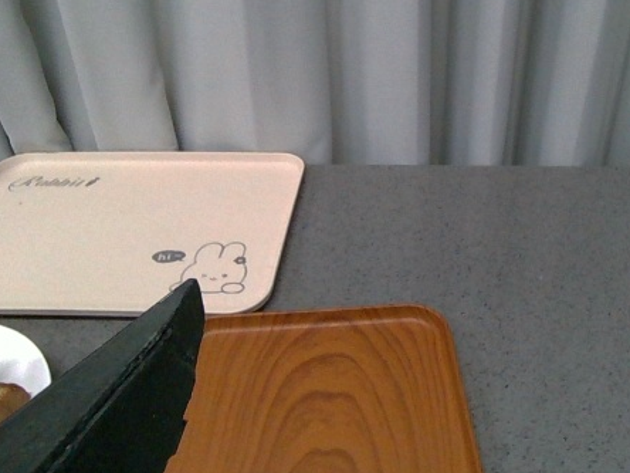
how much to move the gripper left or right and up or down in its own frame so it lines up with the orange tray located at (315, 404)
left by 5.4 centimetres; down by 28.3 centimetres
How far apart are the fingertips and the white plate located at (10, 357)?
43.8 centimetres
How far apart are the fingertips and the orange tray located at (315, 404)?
34.5 centimetres
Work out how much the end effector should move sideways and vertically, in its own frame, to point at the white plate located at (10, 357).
left by 28.1 centimetres; down by 26.1 centimetres
